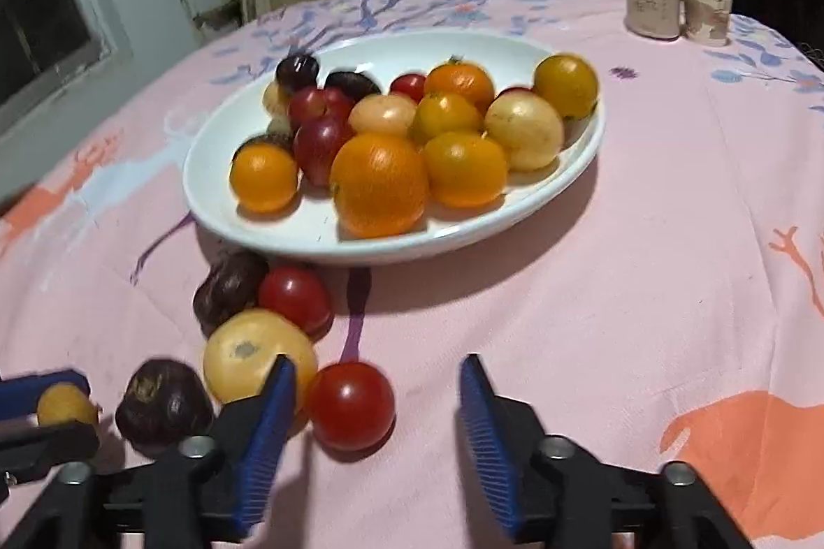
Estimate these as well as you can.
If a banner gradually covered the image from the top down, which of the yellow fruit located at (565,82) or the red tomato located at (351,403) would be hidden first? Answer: The yellow fruit
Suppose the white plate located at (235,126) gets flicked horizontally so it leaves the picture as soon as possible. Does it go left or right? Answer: Left
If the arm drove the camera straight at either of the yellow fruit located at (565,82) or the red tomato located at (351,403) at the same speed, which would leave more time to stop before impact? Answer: The yellow fruit
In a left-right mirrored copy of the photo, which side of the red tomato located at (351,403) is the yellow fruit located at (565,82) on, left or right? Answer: Left
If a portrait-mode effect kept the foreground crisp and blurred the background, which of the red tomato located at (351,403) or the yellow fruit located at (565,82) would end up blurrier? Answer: The yellow fruit
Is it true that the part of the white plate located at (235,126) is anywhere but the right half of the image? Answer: Yes
